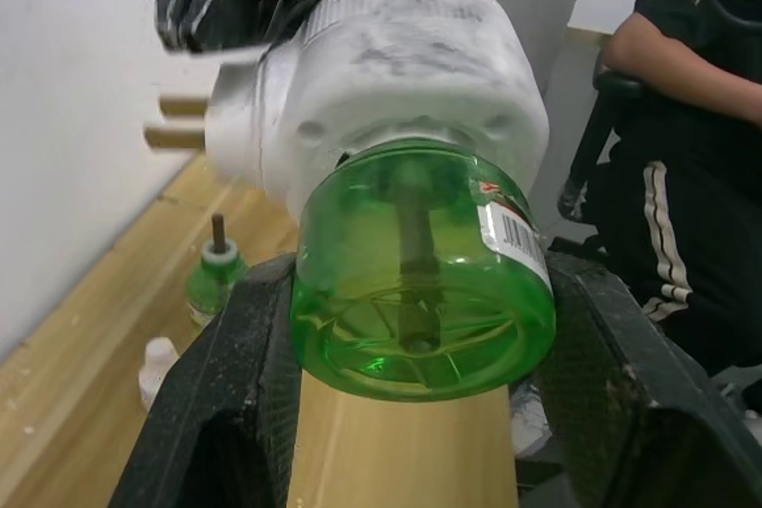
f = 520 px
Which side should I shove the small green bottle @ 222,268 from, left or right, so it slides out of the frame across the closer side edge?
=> Right.
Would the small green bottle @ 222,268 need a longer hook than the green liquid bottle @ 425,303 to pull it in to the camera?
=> Yes.
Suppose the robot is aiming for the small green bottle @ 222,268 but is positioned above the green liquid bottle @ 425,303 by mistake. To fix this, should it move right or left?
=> Left.
